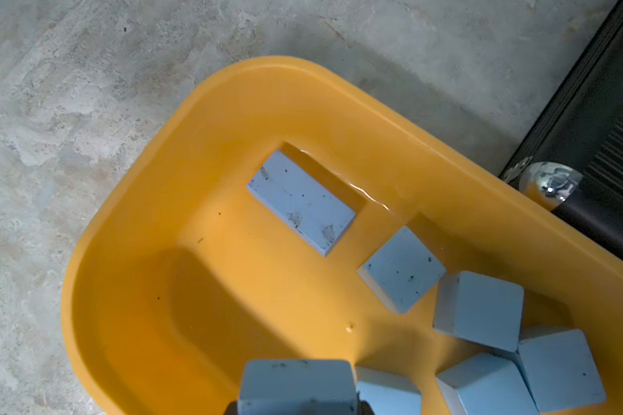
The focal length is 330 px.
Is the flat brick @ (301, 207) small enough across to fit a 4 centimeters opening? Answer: Yep.
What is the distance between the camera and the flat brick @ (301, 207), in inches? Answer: 7.3 inches.
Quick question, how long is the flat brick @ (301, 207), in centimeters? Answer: 5.8 centimeters.
